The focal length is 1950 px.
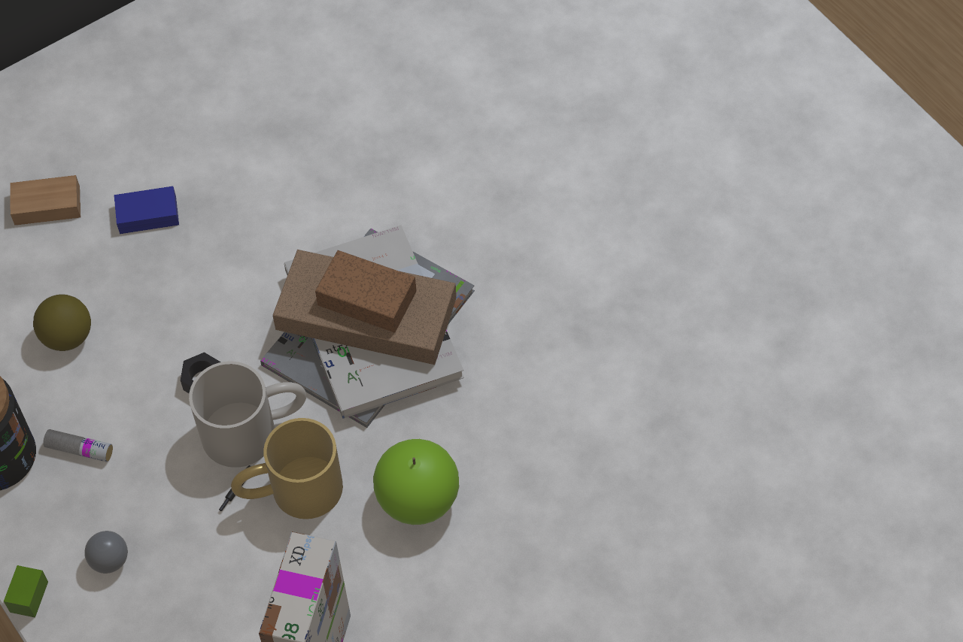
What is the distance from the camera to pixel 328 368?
191.5 centimetres

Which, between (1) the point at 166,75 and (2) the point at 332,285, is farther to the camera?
(1) the point at 166,75

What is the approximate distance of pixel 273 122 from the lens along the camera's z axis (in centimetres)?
210.8

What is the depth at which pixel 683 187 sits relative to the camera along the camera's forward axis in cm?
205.3

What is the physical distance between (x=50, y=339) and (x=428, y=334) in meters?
0.375

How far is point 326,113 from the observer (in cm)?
211.3

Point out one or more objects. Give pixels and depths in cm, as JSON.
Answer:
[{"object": "box", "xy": [366, 291], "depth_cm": 189.3}, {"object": "block", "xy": [45, 200], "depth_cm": 203.5}]

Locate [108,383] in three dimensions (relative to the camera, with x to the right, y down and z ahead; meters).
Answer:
(-0.372, 0.062, 1.942)

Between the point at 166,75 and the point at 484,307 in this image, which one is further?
the point at 166,75

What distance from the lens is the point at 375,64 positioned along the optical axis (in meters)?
2.147

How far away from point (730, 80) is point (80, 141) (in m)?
0.707

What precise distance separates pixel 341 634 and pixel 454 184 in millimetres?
525

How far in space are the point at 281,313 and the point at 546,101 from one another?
405mm

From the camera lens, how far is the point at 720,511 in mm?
1856

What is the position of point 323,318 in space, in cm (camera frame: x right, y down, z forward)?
(-15.5, -0.3, 191.1)

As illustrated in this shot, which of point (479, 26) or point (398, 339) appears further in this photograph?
point (479, 26)

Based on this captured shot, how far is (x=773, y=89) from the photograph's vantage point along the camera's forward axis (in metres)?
2.118

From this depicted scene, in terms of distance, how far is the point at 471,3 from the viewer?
2.190 m
